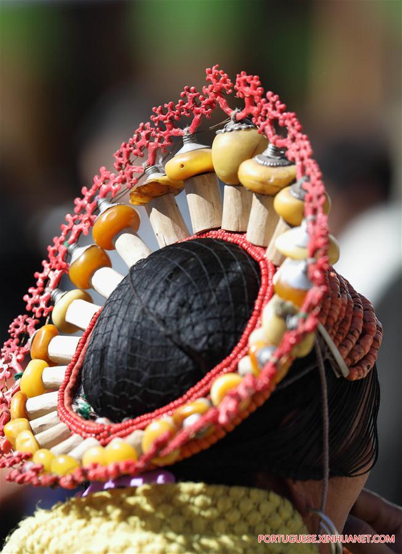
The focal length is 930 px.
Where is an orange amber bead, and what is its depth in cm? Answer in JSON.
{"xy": [293, 206], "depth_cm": 60.4}
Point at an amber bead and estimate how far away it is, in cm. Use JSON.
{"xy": [300, 244], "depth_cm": 58.5}
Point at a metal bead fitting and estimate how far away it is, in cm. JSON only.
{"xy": [272, 158], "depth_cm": 63.4}
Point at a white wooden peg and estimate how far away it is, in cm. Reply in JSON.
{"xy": [62, 349], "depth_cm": 71.6}
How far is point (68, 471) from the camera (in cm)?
60.0
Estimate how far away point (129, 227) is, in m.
0.739
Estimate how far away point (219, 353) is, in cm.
60.5
